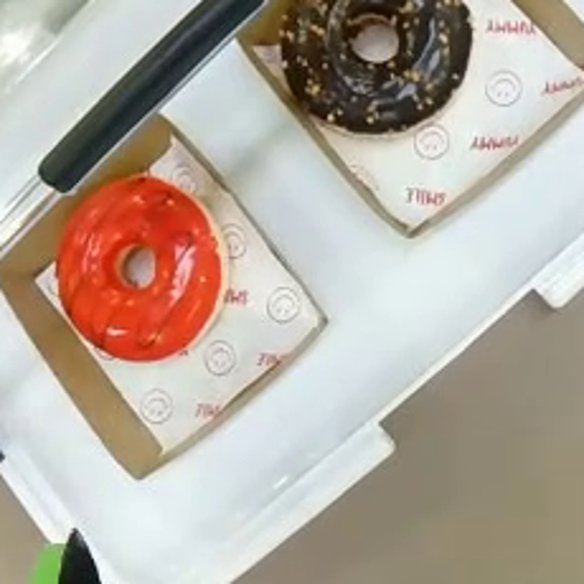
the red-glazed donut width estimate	8.8 centimetres
